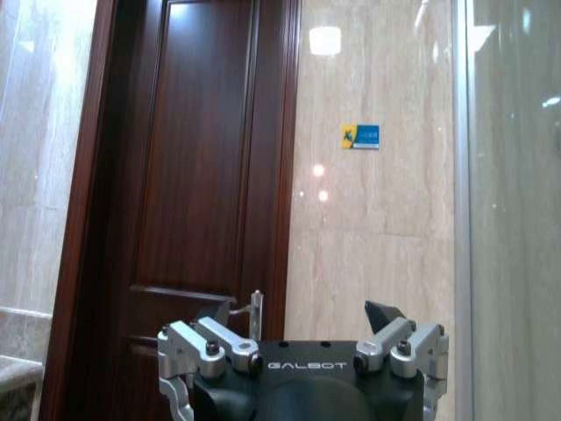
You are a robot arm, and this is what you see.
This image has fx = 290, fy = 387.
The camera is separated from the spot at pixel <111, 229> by 1128 mm.
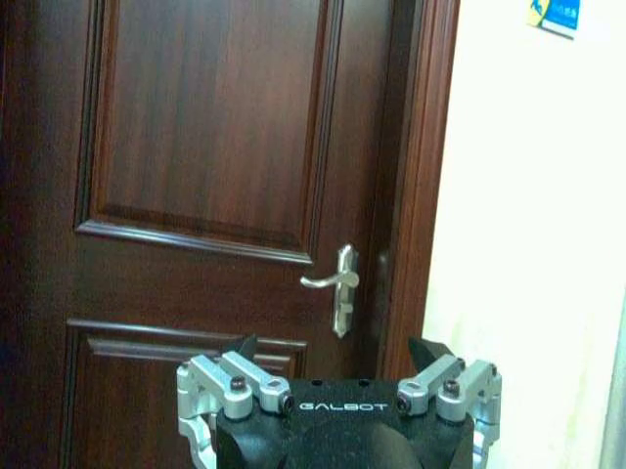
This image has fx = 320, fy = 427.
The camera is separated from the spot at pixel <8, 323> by 549 mm.
